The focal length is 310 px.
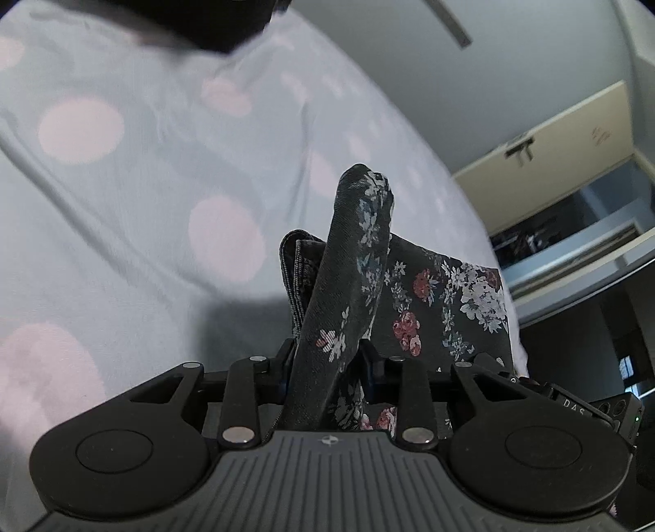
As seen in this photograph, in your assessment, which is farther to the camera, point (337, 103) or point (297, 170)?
point (337, 103)

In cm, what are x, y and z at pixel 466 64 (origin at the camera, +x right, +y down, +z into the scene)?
(82.1, -131.6, 139.6)

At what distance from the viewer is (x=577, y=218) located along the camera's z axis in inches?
109.27

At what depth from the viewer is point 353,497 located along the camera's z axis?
1.81 inches

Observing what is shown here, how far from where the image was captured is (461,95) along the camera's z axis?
1559 mm

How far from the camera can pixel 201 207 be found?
224 millimetres

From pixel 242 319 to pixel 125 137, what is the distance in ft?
0.569

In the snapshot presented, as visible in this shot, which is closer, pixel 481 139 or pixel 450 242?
pixel 450 242

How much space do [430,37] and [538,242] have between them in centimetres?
279.5

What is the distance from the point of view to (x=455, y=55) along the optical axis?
136.6 cm

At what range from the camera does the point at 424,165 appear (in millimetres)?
915

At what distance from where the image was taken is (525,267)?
2.659 meters

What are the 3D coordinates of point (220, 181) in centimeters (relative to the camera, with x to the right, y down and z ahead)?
(-9.5, -8.8, 24.9)

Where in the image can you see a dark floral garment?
(425, 295)

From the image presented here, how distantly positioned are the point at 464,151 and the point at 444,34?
2.715 feet

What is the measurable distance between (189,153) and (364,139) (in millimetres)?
427

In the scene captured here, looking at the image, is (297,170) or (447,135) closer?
(297,170)

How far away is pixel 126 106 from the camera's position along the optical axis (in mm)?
189
